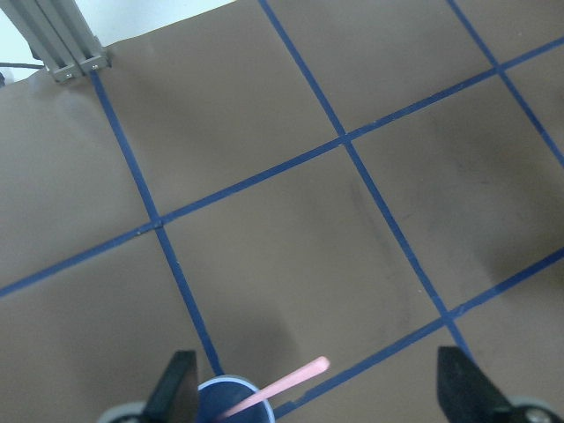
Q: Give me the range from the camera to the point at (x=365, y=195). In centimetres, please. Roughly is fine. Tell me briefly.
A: From where the picture was taken, the point at (x=365, y=195) is about 49 centimetres away.
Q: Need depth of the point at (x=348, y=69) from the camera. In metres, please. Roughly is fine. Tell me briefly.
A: The point at (x=348, y=69) has a depth from the camera of 0.53 metres.
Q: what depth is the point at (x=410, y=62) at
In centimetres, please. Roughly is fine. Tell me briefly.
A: In this image, the depth of the point at (x=410, y=62) is roughly 54 centimetres.
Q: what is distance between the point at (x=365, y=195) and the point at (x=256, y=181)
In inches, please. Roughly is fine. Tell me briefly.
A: The point at (x=365, y=195) and the point at (x=256, y=181) sit about 5 inches from each other.
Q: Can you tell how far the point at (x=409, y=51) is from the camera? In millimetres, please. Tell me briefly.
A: The point at (x=409, y=51) lies at roughly 544 millimetres from the camera.
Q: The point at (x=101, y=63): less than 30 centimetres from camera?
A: Nope.
